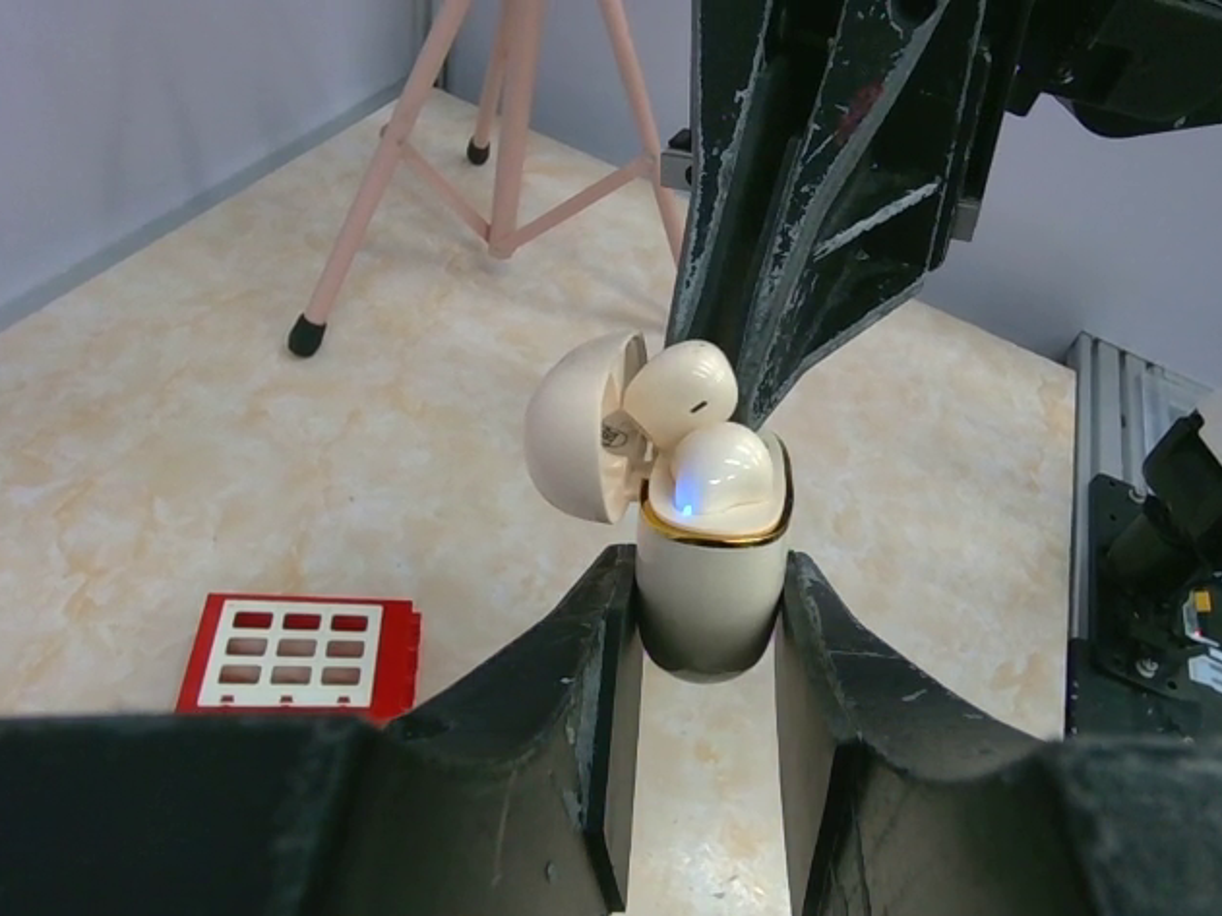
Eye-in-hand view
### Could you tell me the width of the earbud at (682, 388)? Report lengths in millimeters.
16 mm.

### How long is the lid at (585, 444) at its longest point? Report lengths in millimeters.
26 mm.

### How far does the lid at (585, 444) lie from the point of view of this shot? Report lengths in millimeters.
112 mm.

